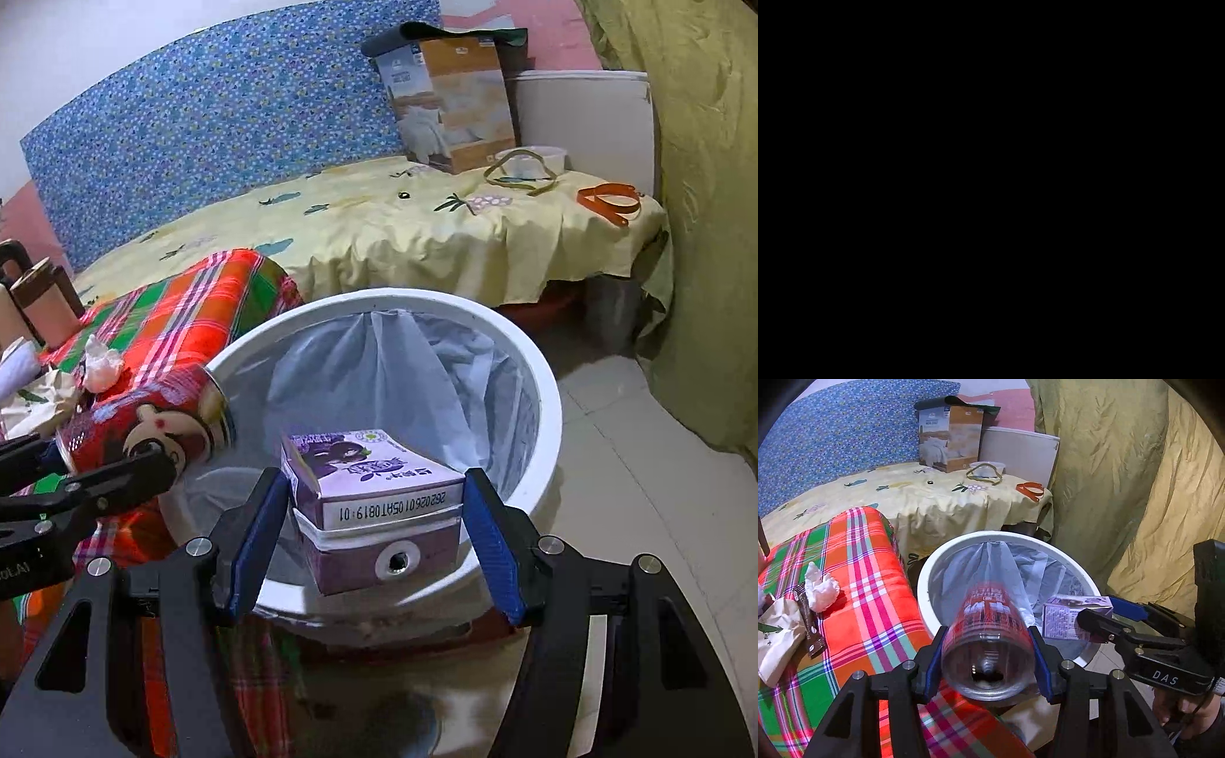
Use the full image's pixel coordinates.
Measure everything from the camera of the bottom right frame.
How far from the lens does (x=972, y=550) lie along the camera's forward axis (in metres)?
0.278

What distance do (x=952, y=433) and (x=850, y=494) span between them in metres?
0.704

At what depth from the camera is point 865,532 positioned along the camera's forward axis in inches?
9.71

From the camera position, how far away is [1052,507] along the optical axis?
94.8cm

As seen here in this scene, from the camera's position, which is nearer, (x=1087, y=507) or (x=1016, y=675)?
(x=1016, y=675)

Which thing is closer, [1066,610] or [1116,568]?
[1066,610]

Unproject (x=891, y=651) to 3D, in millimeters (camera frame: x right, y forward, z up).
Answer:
(-83, 130, -58)

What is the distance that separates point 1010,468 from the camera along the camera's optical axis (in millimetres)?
1017

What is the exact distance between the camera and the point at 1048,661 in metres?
0.079

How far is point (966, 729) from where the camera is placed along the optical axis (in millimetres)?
98

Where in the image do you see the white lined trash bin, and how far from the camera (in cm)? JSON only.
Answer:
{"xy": [933, 565], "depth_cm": 21.1}

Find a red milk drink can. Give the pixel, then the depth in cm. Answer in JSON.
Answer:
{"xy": [988, 612], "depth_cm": 9.7}

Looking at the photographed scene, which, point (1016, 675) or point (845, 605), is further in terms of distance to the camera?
point (845, 605)

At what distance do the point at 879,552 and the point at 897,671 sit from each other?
0.202 metres

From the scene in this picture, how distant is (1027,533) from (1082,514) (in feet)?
1.106

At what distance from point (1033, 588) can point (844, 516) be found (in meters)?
0.430

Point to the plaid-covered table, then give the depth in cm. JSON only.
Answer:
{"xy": [869, 583], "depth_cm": 17.4}

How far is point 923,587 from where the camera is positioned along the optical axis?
0.181m

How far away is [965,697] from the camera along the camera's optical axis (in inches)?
4.64

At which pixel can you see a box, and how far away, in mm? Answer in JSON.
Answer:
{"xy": [951, 437], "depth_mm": 823}

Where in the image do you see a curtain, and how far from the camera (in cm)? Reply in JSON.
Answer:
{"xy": [1123, 480], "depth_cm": 55.8}

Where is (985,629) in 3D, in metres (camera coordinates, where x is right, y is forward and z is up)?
(-0.002, 0.085, -0.022)

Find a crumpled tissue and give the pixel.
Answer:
(821, 589)
